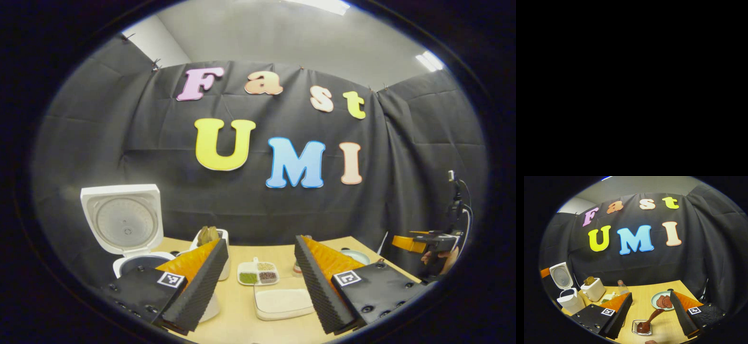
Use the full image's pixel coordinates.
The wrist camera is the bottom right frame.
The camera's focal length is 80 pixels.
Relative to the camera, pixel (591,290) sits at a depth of 43.0 cm.
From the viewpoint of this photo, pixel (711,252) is 44.7 cm away.
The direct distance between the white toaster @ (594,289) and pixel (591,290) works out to 3.2 cm.
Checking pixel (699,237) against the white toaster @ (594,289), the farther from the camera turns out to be pixel (699,237).
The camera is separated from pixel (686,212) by 52.8 cm.
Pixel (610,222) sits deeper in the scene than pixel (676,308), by 60.8 cm.
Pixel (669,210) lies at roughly 58.0 cm from the camera.
